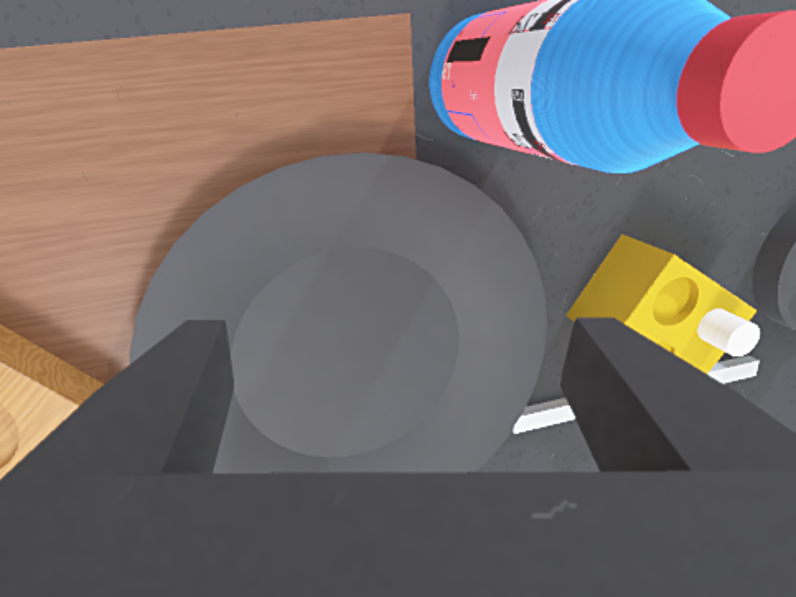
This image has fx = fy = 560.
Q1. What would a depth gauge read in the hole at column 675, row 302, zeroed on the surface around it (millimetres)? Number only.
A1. 6

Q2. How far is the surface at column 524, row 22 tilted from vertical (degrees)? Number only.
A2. 0

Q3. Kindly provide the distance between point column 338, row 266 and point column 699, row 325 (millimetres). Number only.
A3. 195

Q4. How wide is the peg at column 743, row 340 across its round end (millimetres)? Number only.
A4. 18

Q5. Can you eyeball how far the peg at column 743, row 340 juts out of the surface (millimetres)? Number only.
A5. 19

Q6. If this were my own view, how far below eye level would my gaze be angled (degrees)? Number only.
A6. 62

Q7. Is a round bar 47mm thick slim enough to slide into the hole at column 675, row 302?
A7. no

